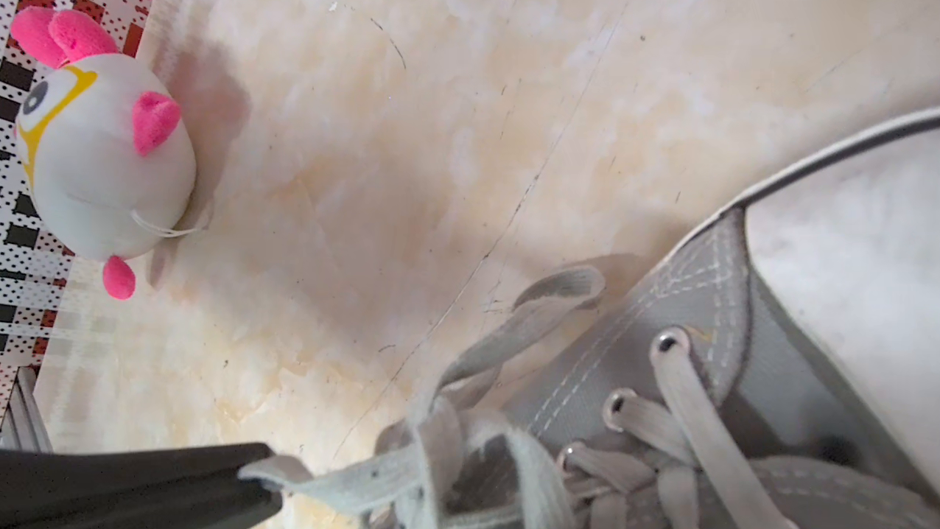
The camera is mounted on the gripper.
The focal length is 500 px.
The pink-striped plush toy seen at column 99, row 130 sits 0.291 m from the camera.
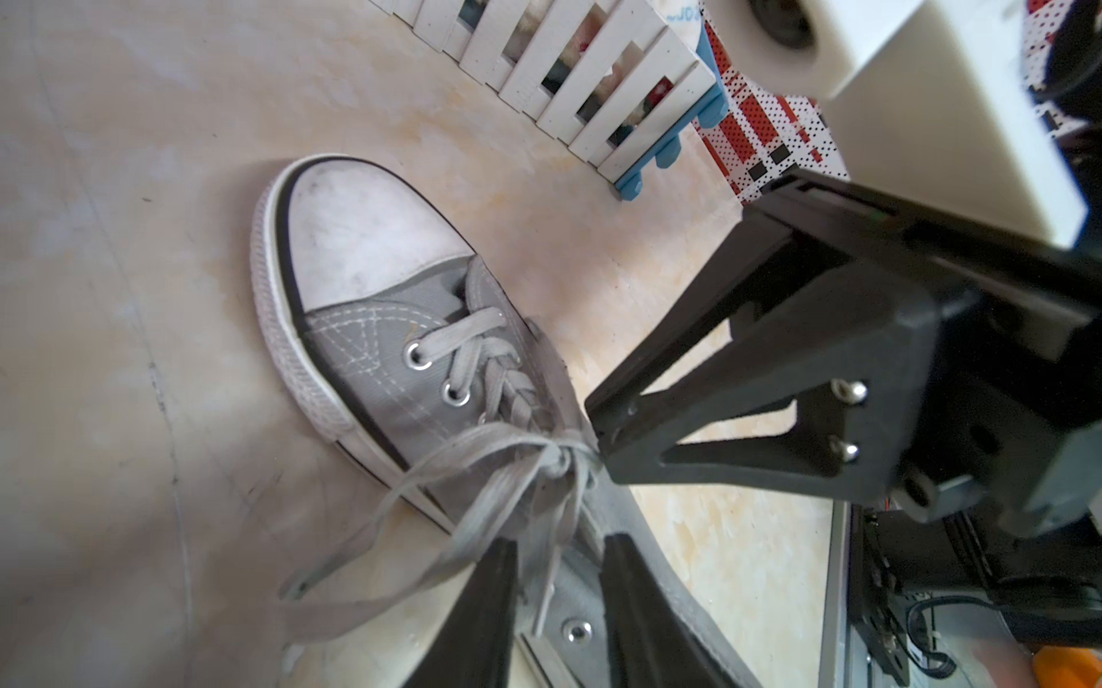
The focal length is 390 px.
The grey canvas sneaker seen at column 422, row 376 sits 0.123 m from the camera.
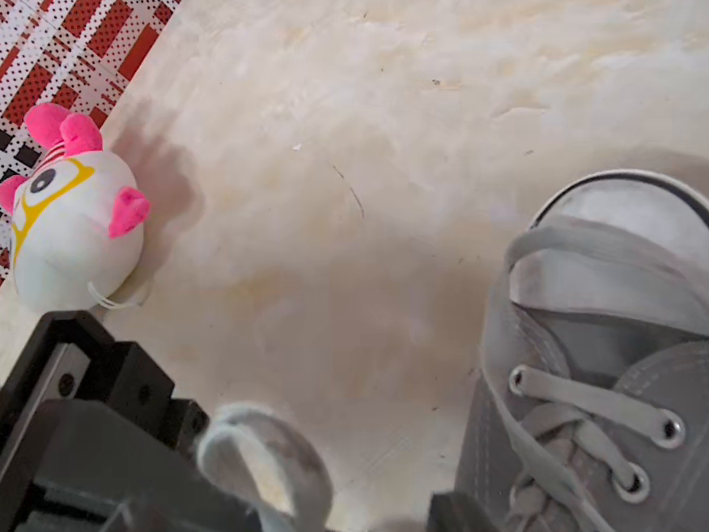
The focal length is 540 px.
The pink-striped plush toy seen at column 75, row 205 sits 0.382 m from the camera.
